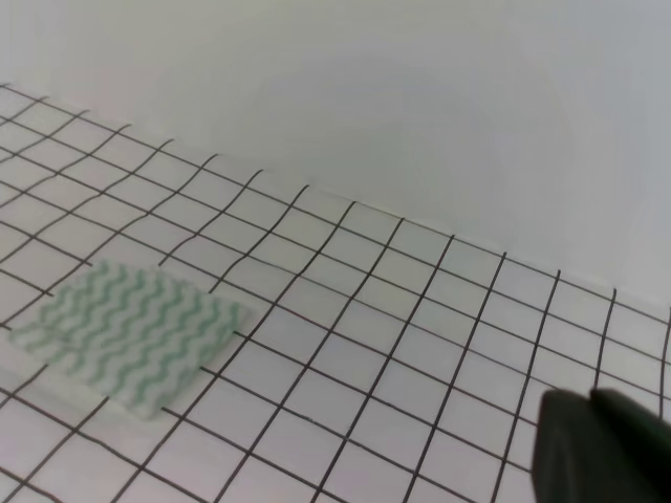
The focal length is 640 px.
**Question:** I'd like the distance from the camera to the towel seen at (127, 330). Reply in plain English.
**Answer:** The towel seen at (127, 330) sits about 412 mm away.

**Question:** Check which of the spot at pixel (567, 31) and the spot at pixel (579, 284) is farther from the camera. Reply in plain English.
**Answer:** That would be the spot at pixel (579, 284).

**Question:** Estimate how far from the lens the spot at pixel (310, 443) is. Reply in plain English.
**Answer:** Close to 386 mm.

**Question:** What's the distance from my viewpoint to the black-gridded cloth seen at (419, 315)? Reply in plain English.
**Answer:** Roughly 487 mm from the viewpoint.

**Question:** The spot at pixel (326, 112): less than 300 mm from camera?
**Answer:** nope

